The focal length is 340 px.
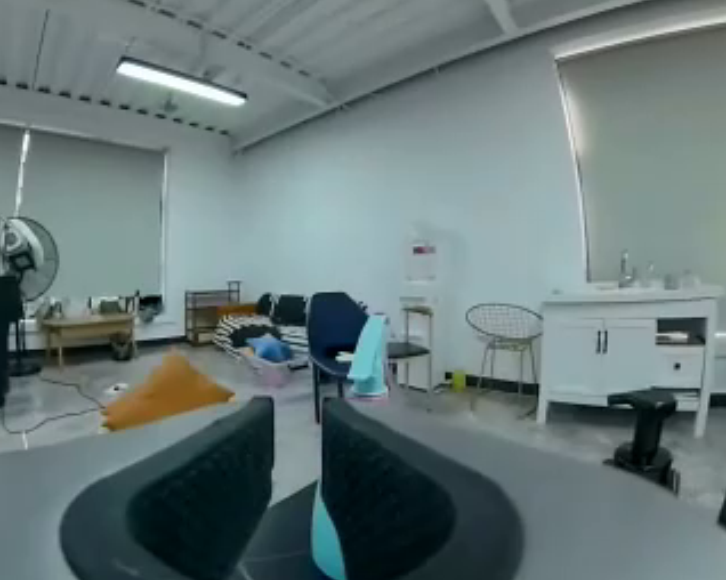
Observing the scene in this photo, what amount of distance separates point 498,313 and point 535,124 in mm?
1531

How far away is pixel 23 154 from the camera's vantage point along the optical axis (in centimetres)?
244.4

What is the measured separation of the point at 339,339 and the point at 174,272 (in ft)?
9.154

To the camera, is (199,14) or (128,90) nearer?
(199,14)

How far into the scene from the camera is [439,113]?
2.901 metres

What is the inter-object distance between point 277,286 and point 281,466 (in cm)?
269.3

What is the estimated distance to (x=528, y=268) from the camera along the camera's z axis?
265.8cm

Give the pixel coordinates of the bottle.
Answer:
(370,352)

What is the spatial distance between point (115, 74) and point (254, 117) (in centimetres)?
184.7

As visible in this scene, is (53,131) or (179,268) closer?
(53,131)

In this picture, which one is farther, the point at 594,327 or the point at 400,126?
the point at 400,126

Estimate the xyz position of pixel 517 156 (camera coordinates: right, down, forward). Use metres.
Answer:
(1.271, -1.023, 2.602)

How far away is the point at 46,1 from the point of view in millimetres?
1137

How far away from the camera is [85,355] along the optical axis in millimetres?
3039

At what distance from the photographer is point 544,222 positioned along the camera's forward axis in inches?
100.73

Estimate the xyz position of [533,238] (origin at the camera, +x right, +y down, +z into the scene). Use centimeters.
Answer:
(132.9, -36.3, 261.7)

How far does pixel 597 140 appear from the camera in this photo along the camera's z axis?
228.7 centimetres

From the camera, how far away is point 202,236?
421.8cm
